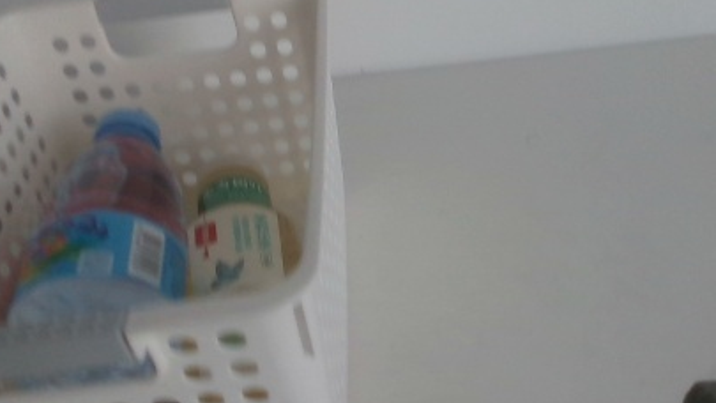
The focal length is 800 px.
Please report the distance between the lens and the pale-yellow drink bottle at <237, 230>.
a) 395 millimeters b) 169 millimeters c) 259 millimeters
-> a) 395 millimeters
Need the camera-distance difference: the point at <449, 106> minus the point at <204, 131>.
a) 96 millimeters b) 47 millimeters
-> a) 96 millimeters
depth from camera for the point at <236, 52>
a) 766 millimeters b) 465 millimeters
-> b) 465 millimeters
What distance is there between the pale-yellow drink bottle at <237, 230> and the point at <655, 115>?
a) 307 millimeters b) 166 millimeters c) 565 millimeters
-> a) 307 millimeters
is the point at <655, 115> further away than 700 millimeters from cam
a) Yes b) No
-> b) No
